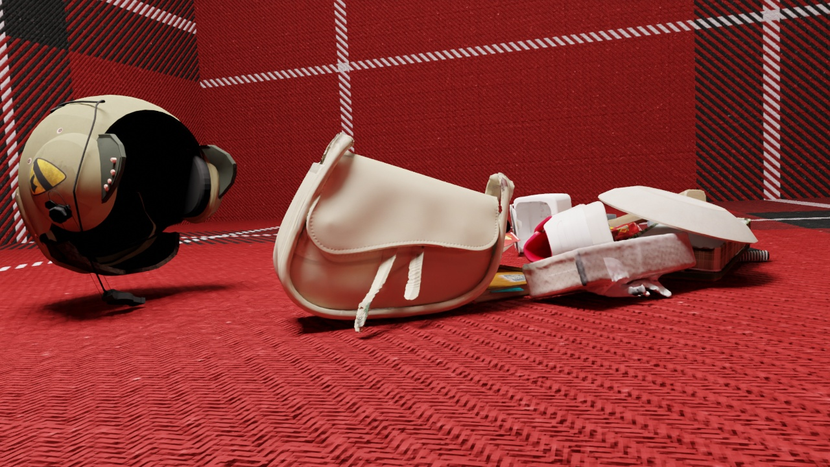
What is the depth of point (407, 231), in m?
0.526
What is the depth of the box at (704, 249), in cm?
80.7
